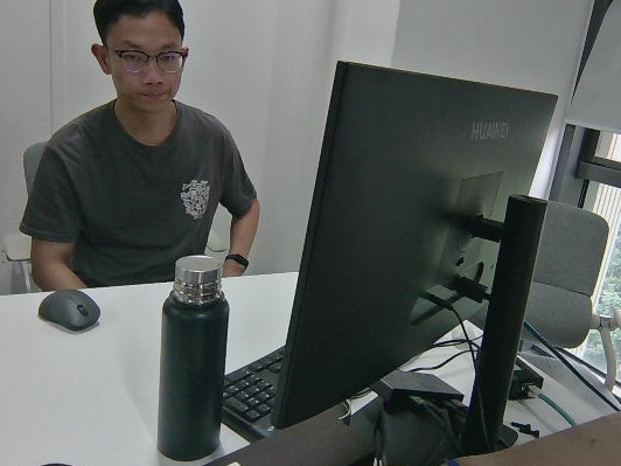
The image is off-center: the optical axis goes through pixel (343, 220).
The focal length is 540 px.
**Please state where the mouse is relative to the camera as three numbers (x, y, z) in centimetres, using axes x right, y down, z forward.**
(-42.2, 14.1, 84.5)

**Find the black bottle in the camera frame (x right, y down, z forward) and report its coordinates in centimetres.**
(-15.2, 9.3, 55.7)

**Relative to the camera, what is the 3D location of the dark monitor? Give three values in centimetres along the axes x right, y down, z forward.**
(7.6, -6.2, 49.2)

